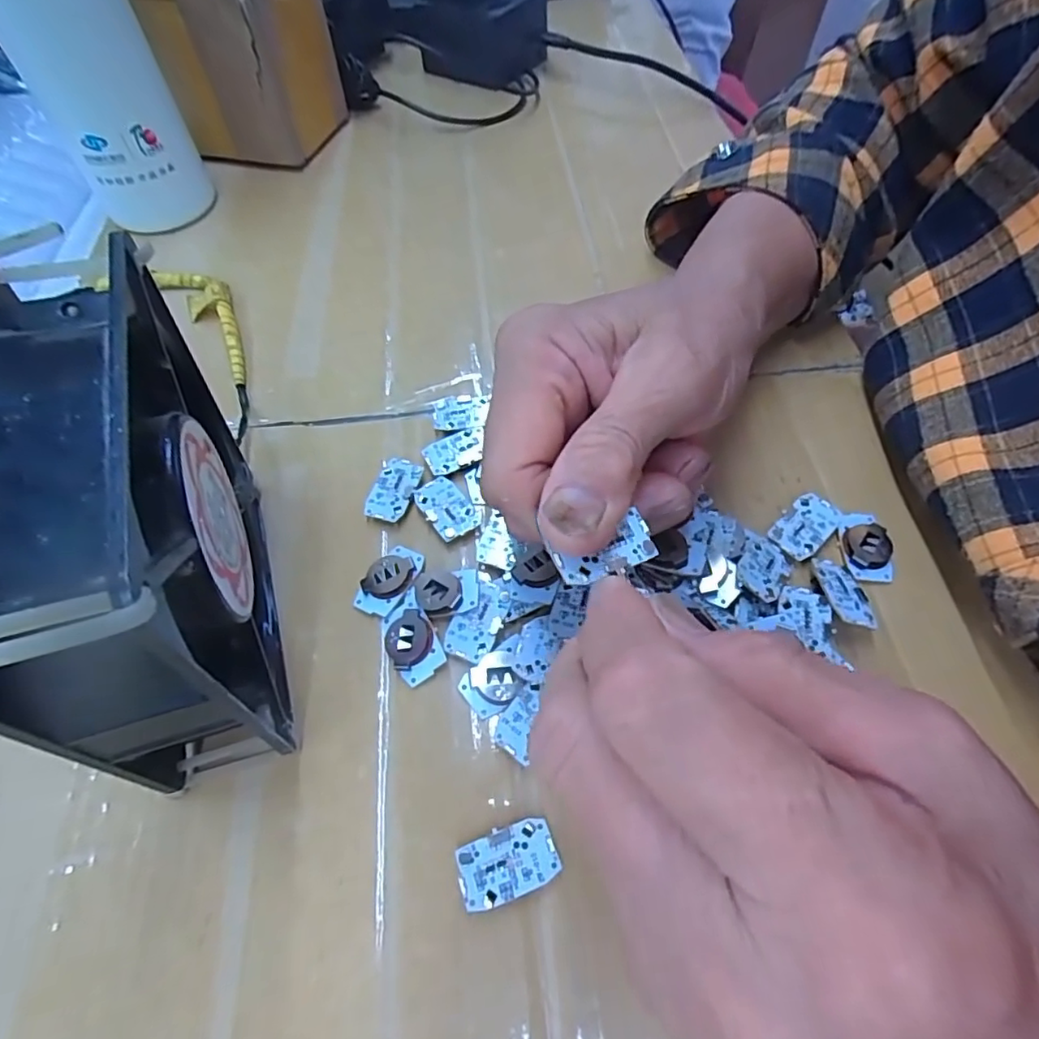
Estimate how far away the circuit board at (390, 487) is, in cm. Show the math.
Endpoints: (407, 459), (378, 521)
True size ~ 2.9 cm
Apparent size = sqrt((407 - 378)**2 + (521 - 459)**2) = 68 px
Focal length ~ 580 px
Distance = focal length * true size / apparent size = 580 * 2.9 / 68 = 24.7 cm
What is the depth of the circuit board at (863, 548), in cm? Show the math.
Endpoints: (866, 514), (866, 582)
True size ~ 2.7 cm
Apparent size = 582 - 514 = 68 px
Distance = focal length * true size / apparent size = 580 * 2.7 / 68 = 23.0 cm
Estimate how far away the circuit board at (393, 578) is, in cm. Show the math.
Endpoints: (407, 548), (367, 614)
True size ~ 3.0 cm
Apparent size = sqrt((407 - 367)**2 + (614 - 548)**2) = 77 px
Distance = focal length * true size / apparent size = 580 * 3.0 / 77 = 22.6 cm
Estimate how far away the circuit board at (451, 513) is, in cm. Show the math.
Endpoints: (425, 483), (469, 534)
True size ~ 2.8 cm
Apparent size = sqrt((469 - 425)**2 + (534 - 483)**2) = 67 px
Distance = focal length * true size / apparent size = 580 * 2.8 / 67 = 24.2 cm
